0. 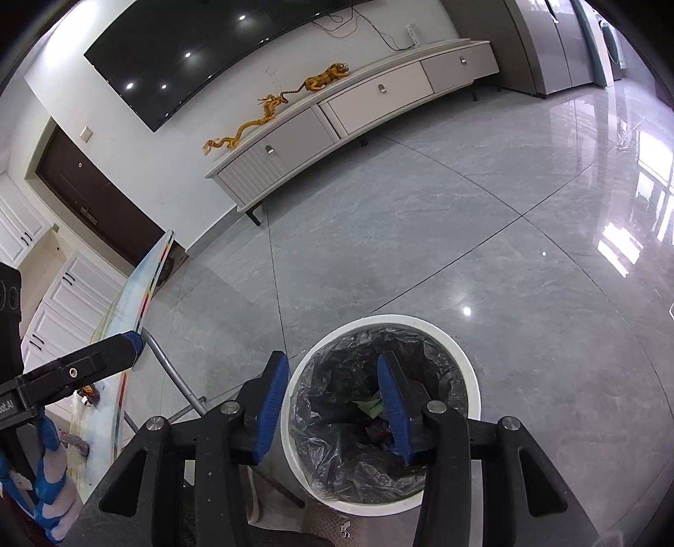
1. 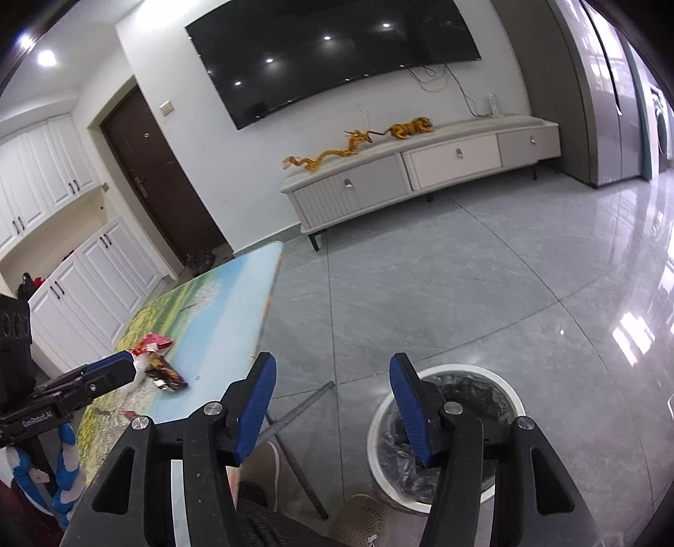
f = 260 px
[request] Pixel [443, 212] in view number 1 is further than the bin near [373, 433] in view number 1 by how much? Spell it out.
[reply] Nine hundred millimetres
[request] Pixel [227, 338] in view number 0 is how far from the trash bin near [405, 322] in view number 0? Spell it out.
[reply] Eight hundred twelve millimetres
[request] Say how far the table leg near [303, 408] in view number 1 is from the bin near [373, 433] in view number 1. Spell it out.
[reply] Two hundred twenty-seven millimetres
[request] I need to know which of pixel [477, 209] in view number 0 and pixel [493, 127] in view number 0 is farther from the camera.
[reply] Pixel [493, 127] in view number 0
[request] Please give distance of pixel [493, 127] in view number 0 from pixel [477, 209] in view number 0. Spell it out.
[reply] Six hundred twenty-one millimetres
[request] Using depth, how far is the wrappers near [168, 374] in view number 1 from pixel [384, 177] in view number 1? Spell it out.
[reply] One thousand two hundred fifty-six millimetres
